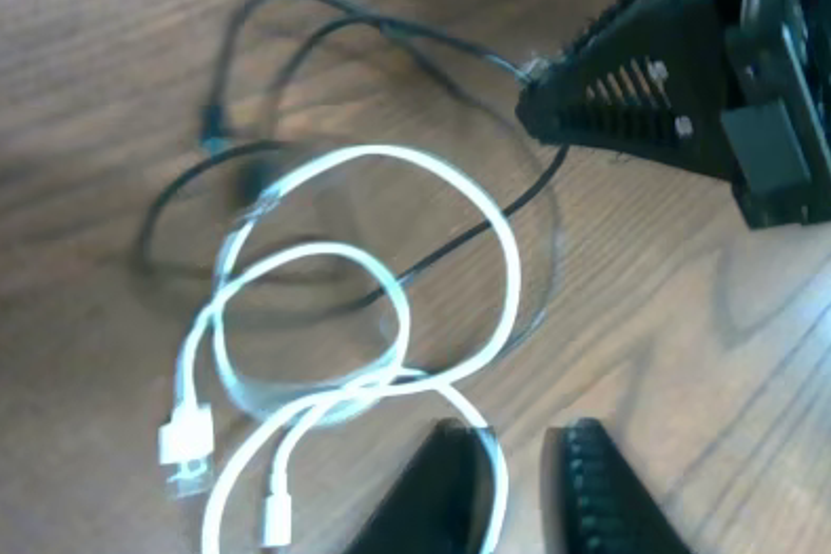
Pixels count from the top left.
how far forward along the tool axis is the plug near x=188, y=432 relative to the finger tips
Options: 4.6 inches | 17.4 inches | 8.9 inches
4.6 inches
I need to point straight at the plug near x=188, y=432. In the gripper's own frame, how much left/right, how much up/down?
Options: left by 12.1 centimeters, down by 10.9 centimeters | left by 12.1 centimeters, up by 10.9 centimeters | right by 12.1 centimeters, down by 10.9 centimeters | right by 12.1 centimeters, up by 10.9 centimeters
left by 12.1 centimeters, down by 10.9 centimeters
